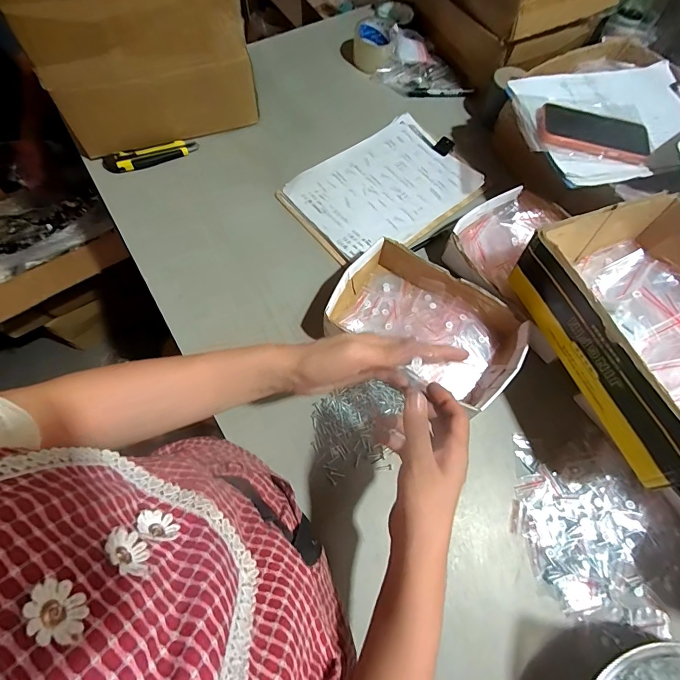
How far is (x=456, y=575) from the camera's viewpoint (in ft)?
1.510

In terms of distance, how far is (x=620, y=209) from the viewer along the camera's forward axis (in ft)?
1.553

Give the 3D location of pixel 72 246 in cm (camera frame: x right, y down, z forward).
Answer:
(-73.8, -25.8, 106.1)

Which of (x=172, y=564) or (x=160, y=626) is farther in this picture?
(x=172, y=564)

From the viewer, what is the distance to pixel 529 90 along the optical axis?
1.897 ft

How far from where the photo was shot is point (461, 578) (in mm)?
457

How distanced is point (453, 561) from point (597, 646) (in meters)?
0.175

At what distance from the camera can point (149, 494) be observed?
271 millimetres

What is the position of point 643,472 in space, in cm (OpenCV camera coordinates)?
(32.6, 14.2, 41.2)

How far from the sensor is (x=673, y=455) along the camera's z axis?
37.7 centimetres

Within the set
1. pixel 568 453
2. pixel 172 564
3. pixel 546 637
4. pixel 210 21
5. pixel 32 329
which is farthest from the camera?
pixel 32 329

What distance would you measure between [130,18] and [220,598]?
2.357 feet

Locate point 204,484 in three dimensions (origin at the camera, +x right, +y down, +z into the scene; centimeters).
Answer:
(-10.3, 11.0, 29.2)

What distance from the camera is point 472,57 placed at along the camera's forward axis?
28.08 inches

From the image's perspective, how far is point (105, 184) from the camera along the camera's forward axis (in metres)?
0.694

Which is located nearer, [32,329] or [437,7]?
[437,7]

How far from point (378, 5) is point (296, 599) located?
40.53 inches

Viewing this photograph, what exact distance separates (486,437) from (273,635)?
0.382 meters

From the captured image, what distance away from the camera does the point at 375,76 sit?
2.496ft

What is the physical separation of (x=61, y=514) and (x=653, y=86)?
91.5 cm

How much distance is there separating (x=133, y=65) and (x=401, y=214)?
48.1 cm

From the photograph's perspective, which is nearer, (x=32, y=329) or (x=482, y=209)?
(x=482, y=209)

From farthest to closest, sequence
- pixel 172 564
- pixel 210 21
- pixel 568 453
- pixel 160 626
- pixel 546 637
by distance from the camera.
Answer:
pixel 210 21, pixel 568 453, pixel 546 637, pixel 172 564, pixel 160 626
